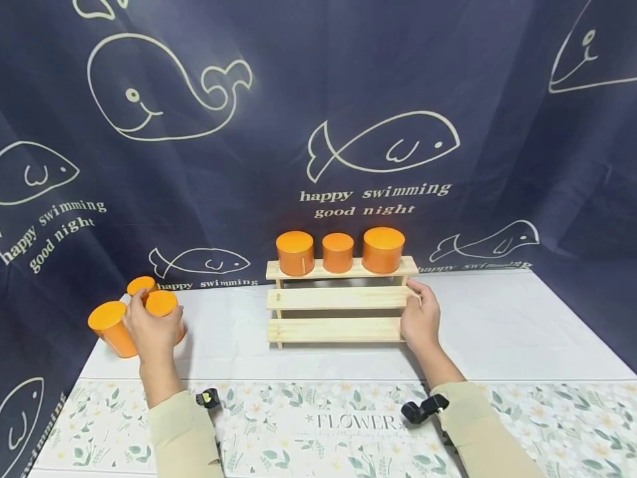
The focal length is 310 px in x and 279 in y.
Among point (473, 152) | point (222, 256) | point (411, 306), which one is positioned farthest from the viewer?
point (222, 256)

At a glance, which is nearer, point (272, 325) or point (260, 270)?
point (272, 325)

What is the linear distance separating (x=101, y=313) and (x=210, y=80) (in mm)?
497

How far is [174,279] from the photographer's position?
0.726 meters

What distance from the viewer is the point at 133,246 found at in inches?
25.16

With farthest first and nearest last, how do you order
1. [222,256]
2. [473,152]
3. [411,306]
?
1. [222,256]
2. [411,306]
3. [473,152]

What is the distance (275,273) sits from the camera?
2.121 feet

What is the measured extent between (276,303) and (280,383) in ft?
0.530

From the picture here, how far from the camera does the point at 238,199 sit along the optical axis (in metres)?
0.554

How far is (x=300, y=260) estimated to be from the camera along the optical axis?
1.981 feet

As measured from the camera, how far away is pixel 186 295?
0.731 metres

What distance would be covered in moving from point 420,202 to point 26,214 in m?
0.698

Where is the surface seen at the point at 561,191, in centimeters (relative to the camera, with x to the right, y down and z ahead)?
(44.6, -9.8, 66.0)

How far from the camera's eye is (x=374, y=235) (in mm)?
613

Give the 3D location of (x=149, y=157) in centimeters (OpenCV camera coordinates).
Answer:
(-27.7, -14.9, 47.8)

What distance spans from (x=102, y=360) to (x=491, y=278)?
0.886 meters

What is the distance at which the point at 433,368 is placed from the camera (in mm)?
517

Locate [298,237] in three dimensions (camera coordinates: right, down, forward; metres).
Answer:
(-0.040, -0.004, 0.614)

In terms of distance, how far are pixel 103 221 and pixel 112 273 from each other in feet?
0.545

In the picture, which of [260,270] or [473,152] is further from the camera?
[260,270]

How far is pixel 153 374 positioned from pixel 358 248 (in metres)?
0.450

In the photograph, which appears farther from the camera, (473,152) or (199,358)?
(199,358)

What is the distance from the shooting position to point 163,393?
43.0 cm
